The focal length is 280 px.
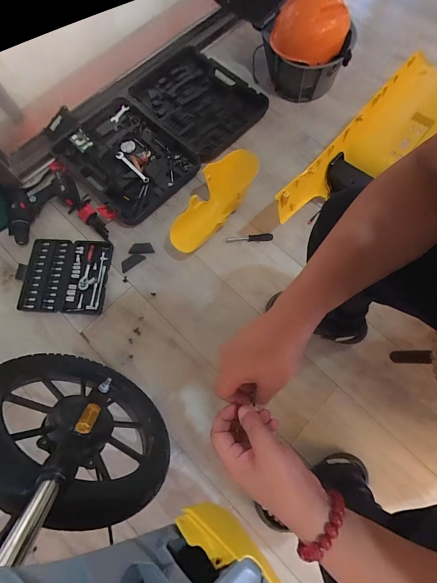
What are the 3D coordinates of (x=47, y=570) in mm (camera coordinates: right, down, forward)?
(-141, 230, 233)

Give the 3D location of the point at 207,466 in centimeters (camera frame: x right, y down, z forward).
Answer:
(-2.8, 43.7, 70.6)

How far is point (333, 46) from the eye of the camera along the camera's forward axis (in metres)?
0.934

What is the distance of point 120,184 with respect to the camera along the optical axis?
0.887 m

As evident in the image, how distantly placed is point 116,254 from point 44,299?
9.22 inches

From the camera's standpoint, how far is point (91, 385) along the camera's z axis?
69.4cm

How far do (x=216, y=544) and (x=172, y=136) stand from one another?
103.1 cm

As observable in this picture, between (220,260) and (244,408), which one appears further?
(220,260)

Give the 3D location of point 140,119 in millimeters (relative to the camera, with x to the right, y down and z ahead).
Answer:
(-263, -573, 946)

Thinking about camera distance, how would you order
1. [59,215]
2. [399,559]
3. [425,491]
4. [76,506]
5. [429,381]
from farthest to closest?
1. [59,215]
2. [429,381]
3. [425,491]
4. [76,506]
5. [399,559]

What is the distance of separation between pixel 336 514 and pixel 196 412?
0.547 meters

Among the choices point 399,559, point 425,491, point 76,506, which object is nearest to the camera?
point 399,559

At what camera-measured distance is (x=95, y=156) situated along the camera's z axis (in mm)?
896

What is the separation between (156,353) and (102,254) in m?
0.336

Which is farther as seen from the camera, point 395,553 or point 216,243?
point 216,243

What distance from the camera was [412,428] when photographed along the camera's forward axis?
0.736m

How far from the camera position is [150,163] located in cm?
91.3

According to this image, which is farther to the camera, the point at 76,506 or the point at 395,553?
the point at 76,506

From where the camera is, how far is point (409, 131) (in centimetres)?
85.5

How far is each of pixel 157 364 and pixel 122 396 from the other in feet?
0.394

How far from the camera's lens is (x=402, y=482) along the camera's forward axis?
697 millimetres

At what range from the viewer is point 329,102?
104.6 centimetres

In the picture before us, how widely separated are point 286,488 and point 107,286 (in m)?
0.718
